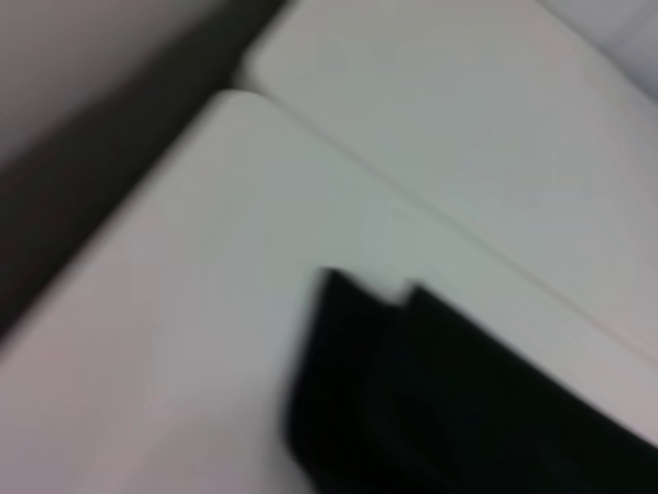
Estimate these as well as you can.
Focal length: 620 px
**the depth at the spot at (320, 159)?**
It's 14.9 inches away.

**farther from camera: the spot at (176, 395) or the spot at (598, 239)?**
The spot at (598, 239) is more distant.

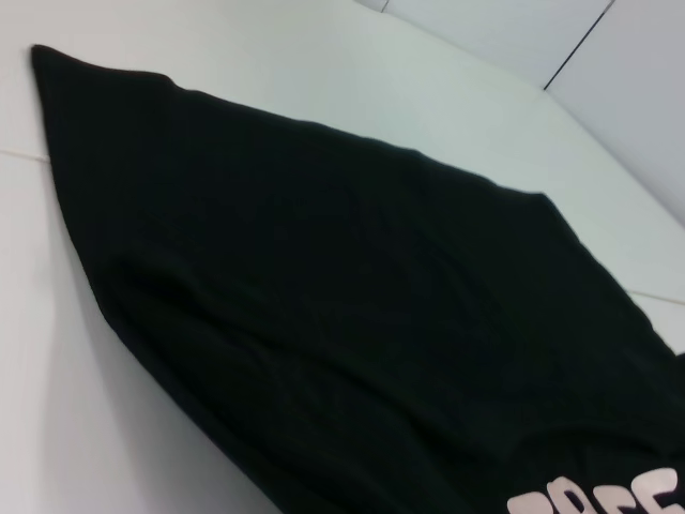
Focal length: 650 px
**the depth at the spot at (160, 147)?**
It's 15.2 inches away.

**farther from camera: the spot at (387, 150) or the spot at (380, 412)?**
The spot at (387, 150) is more distant.

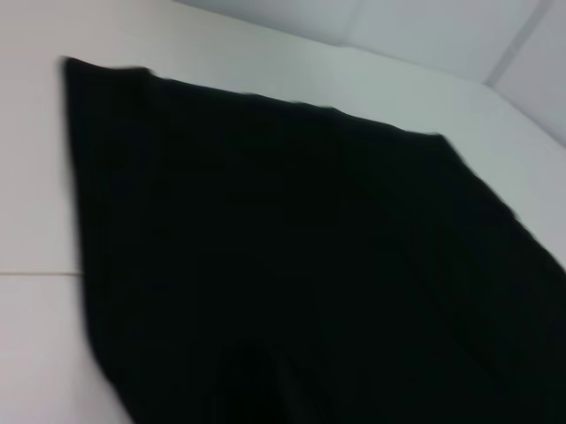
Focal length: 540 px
**the depth at the spot at (550, 108)?**
It's 42.6 inches away.

**farther from camera: the spot at (549, 183) or the spot at (355, 404)?**
The spot at (549, 183) is more distant.

